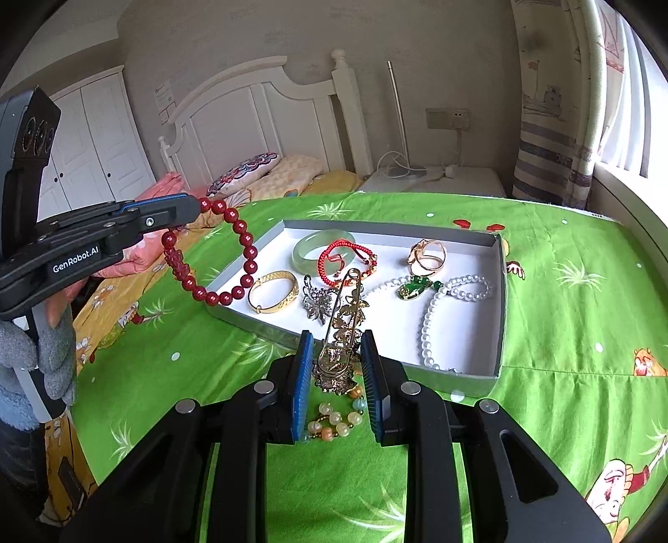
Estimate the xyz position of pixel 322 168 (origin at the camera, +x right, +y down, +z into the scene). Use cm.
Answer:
(-6.0, -49.6, 110.9)

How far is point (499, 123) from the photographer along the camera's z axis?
2.316 feet

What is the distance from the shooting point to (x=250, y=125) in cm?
110.4

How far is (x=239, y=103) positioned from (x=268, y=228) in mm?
1073

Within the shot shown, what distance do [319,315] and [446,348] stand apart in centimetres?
11.6

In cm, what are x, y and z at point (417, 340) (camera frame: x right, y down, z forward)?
(6.5, 5.1, 19.4)

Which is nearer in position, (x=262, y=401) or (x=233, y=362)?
(x=262, y=401)

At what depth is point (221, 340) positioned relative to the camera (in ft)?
0.800

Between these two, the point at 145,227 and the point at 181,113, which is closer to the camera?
the point at 145,227

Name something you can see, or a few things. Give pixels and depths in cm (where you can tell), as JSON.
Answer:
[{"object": "silver brooch", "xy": [317, 299], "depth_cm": 24.3}, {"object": "gold brooch pin", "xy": [340, 330], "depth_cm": 12.8}, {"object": "gold bangle", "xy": [274, 290]}, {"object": "grey jewelry box", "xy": [499, 318], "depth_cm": 16.7}, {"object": "pearl necklace", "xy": [455, 293]}, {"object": "red cord bracelet", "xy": [345, 261]}]

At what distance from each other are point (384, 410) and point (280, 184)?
978 mm

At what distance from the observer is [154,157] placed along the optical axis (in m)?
1.628

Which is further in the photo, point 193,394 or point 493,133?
point 493,133

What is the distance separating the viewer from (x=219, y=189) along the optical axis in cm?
94.5

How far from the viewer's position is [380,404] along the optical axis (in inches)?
2.77

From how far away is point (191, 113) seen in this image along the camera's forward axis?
1.153 metres

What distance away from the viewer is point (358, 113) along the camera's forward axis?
0.888 meters

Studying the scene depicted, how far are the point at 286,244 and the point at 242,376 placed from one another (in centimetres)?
20.4
